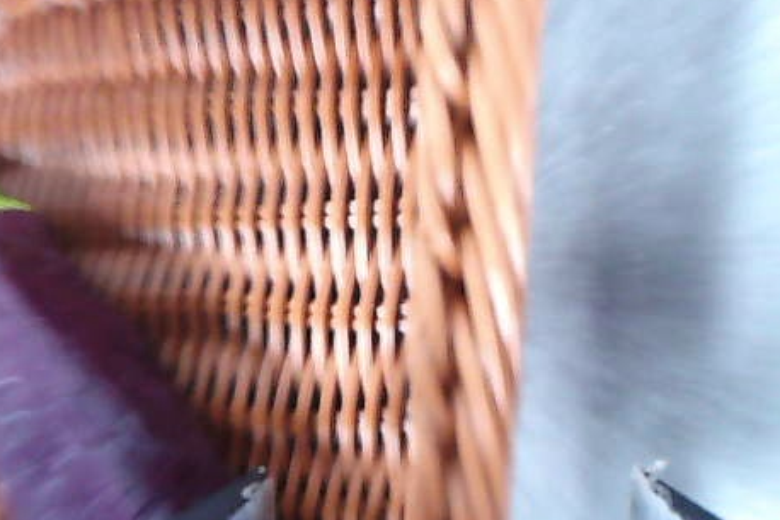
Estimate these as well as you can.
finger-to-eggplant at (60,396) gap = 8 centimeters.
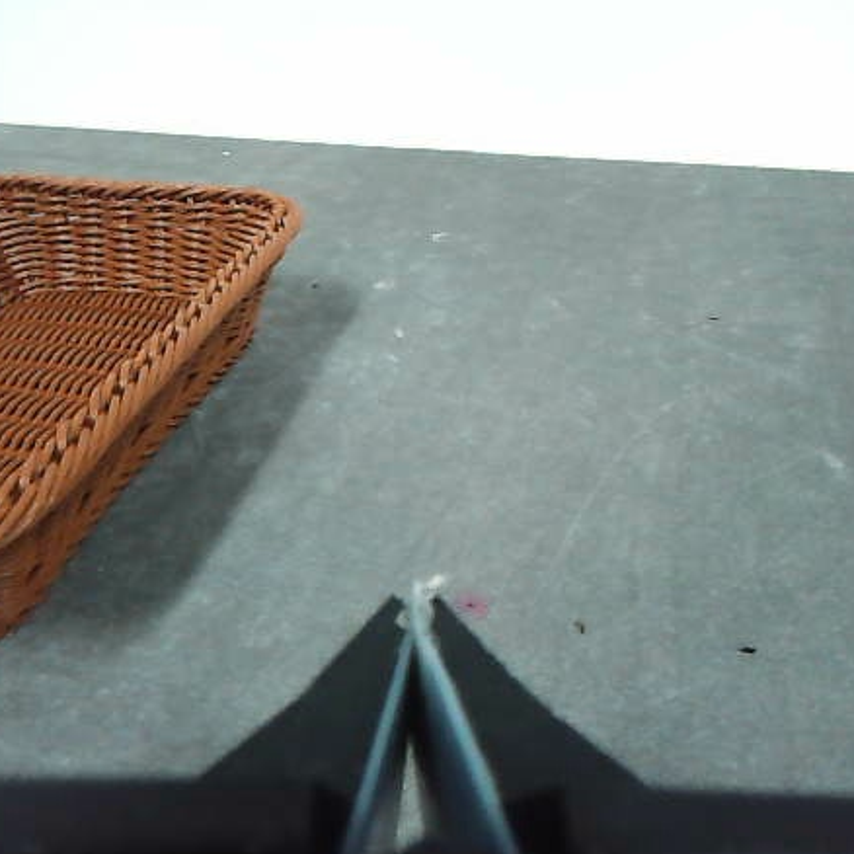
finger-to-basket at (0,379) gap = 33 centimeters.
